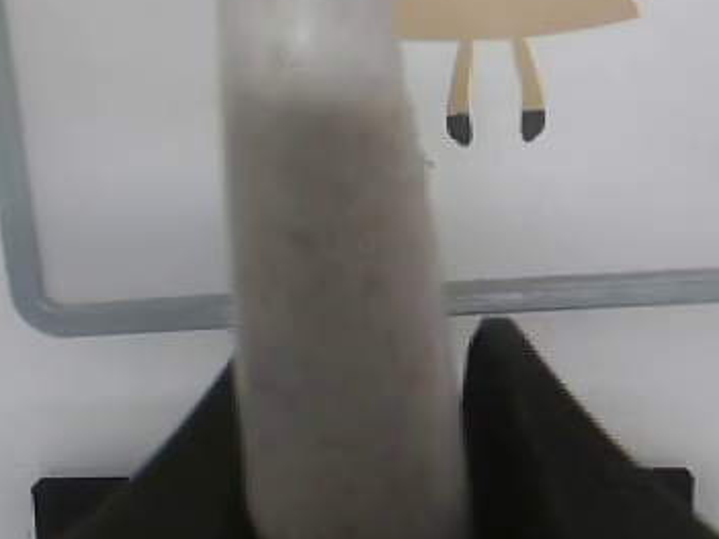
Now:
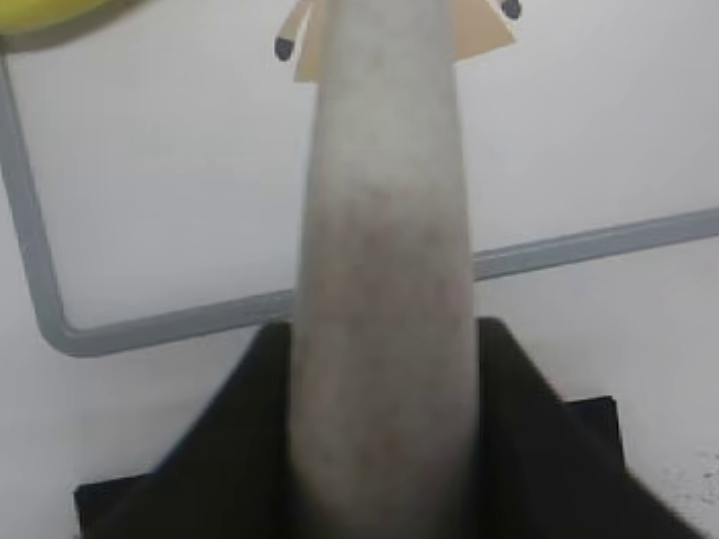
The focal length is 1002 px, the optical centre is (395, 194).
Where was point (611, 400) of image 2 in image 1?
[688, 474]
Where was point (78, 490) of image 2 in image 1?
[39, 486]
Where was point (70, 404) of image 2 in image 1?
[40, 386]
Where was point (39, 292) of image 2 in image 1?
[14, 251]
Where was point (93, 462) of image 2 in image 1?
[61, 455]
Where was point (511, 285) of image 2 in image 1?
[594, 321]
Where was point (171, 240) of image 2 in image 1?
[175, 211]
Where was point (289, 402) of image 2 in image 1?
on the gripper
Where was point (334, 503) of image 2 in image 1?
moved
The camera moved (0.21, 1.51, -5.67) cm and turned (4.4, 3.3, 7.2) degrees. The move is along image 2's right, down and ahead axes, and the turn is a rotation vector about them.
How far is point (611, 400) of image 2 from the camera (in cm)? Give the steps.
Match in image 1: (688, 474)
Lens distortion: small
Corrected for the turn = (688, 474) rotated by (-4.4, -3.3, -7.2) degrees = (670, 517)
Shift in y = 517 - 400 = 117 px
Pixels from centre = 517 - 194 = 323 px
Depth = (focal length * move down - pixels from centre * move ahead) / shift = (1002 * 1.51 - 323 * (-5.67)) / 117 = (1513.02 - (-1831.41)) / 117 = 3344.43 / 117 = 28.6 cm
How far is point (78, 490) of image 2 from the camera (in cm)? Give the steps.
Match in image 1: (39, 486)
Lens distortion: small
Corrected for the turn = (39, 486) rotated by (-4.4, -3.3, -7.2) degrees = (8, 628)
Shift in y = 628 - 490 = 138 px
Pixels from centre = 628 - 194 = 434 px
Depth = (focal length * move down - pixels from centre * move ahead) / shift = (1002 * 1.51 - 434 * (-5.67)) / 138 = (1513.02 - (-2460.78)) / 138 = 3973.8 / 138 = 28.8 cm
